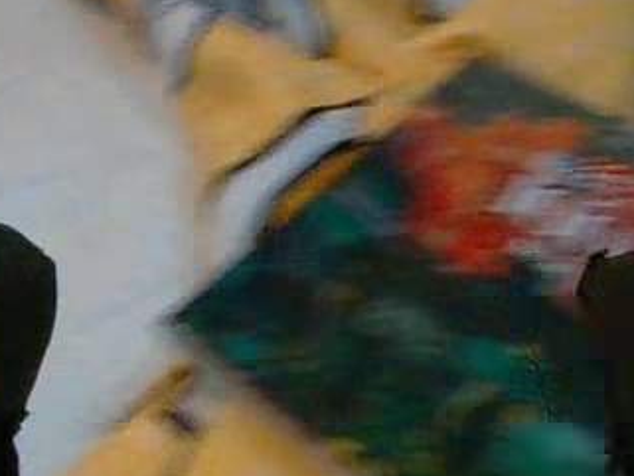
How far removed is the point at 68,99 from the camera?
469mm

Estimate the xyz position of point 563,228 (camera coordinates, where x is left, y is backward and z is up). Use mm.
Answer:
(-88, -298, 4)

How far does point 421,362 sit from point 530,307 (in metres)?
0.05

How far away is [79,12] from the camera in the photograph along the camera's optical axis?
22.17 inches

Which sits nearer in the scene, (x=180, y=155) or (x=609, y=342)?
(x=609, y=342)

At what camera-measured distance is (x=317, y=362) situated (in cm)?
24.7

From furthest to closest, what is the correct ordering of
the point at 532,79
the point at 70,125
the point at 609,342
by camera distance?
the point at 70,125, the point at 532,79, the point at 609,342

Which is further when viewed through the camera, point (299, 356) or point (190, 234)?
point (190, 234)

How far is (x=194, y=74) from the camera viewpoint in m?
0.41

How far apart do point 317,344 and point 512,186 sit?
106 millimetres

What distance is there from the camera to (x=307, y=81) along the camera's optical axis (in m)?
0.38

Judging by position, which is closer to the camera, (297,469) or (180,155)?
(297,469)

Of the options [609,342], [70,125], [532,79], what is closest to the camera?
[609,342]

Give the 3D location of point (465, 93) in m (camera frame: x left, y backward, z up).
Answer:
(-0.061, -0.340, 0.060)

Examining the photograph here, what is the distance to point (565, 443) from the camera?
0.24 meters

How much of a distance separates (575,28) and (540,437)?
7.77 inches

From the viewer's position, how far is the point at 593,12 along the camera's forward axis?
366 mm

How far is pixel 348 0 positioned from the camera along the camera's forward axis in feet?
1.39

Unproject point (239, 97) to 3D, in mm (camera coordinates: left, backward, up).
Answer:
(36, -375, 65)

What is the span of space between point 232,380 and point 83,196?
0.626 ft

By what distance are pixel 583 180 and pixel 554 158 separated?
1.4 cm

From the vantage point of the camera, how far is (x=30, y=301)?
0.09 meters

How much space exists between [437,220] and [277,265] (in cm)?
6.3
